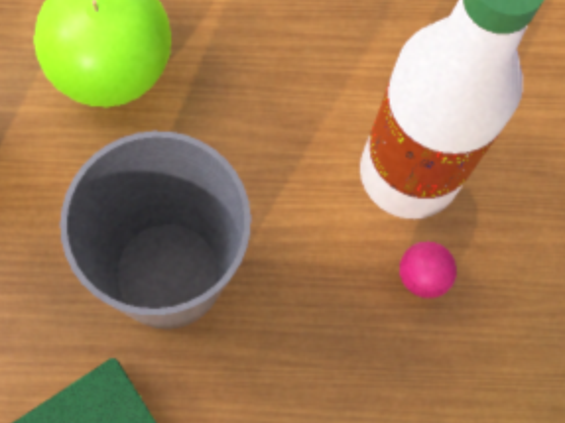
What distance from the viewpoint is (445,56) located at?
448 mm

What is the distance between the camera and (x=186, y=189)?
549mm

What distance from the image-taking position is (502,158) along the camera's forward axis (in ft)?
2.051

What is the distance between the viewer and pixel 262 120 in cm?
62.4

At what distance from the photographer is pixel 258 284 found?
23.43 inches

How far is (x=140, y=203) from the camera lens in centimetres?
56.3

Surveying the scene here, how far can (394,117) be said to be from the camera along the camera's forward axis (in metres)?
0.505
